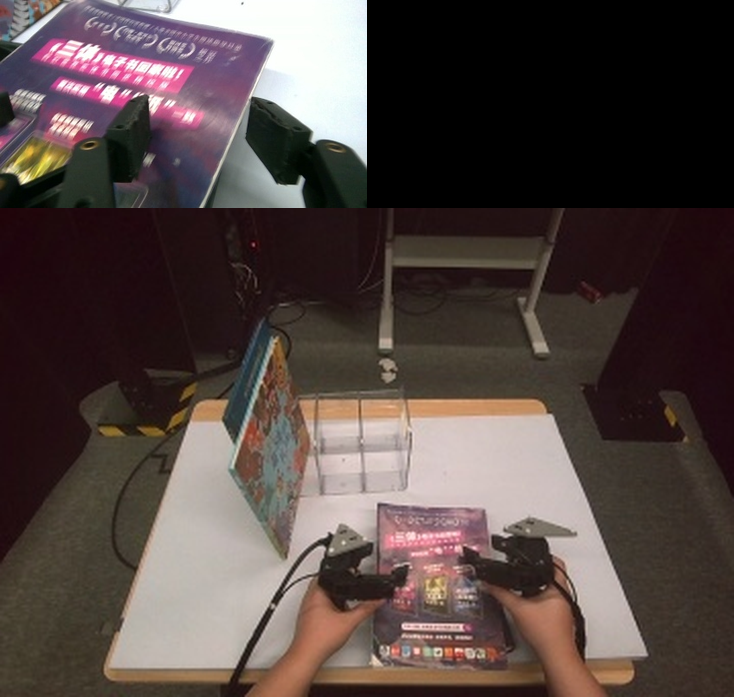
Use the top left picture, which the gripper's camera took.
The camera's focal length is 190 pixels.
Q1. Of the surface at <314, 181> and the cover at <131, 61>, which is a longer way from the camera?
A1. It would be the cover at <131, 61>.

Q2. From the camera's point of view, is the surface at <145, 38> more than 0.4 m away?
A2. no

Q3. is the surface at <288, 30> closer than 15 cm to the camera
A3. no

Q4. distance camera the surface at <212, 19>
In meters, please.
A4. The depth is 0.224 m.

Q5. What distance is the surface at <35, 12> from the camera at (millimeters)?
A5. 281 mm, roughly.

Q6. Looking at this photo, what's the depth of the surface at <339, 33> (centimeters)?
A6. Its depth is about 18.2 cm.

